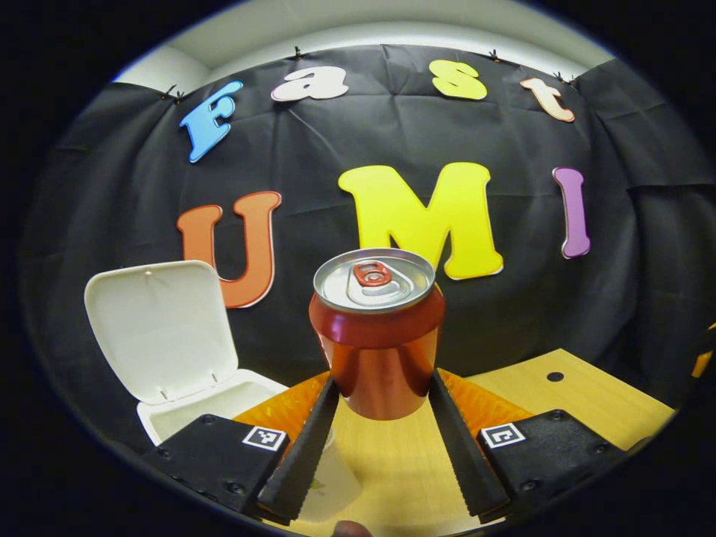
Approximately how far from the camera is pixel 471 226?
0.454 metres

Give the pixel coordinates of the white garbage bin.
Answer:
[224, 403]

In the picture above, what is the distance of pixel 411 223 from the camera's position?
46.0 centimetres

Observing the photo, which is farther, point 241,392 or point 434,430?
point 434,430

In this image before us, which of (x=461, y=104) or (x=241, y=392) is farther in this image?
(x=461, y=104)

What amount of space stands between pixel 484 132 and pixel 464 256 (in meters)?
0.386

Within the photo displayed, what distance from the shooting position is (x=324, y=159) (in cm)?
48.1

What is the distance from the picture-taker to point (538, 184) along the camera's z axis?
43.8cm

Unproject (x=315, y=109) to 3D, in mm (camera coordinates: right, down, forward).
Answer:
(-127, -465, 481)

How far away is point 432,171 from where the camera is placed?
0.461 meters

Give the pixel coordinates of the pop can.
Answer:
(377, 335)

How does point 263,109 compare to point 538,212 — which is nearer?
point 538,212

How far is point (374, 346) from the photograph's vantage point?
8.1cm

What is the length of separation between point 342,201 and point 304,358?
0.391m

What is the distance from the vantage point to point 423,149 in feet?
1.522

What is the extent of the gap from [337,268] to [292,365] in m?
0.483

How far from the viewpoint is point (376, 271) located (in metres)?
0.094

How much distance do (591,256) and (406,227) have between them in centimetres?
55.9

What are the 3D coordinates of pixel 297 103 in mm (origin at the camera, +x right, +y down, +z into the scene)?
(-183, -504, 483)
